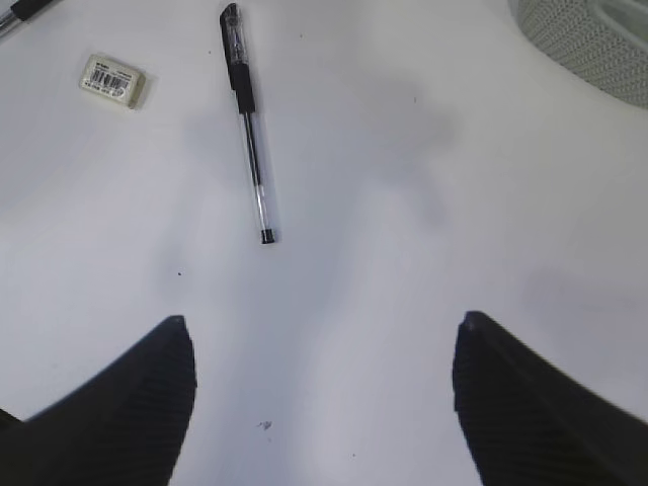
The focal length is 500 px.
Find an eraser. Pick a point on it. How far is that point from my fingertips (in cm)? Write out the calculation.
Where the fingertips would meet: pixel (321, 329), depth ~ 12.1 cm
Eraser: pixel (112, 81), depth ~ 30.7 cm
Forward = object depth - fingertip depth = 30.7 - 12.1 = 18.6 cm
Right of the fingertips ~ -13.0 cm
Down from the fingertips ~ -11.3 cm
Straight-line distance = sqrt(forward**2 + right**2 + down**2) = sqrt(18.6**2 + (-13.0)**2 + (-11.3)**2) = 25.4 cm
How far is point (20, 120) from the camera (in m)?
0.32
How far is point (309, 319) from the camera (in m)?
0.31
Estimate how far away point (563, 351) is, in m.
0.32
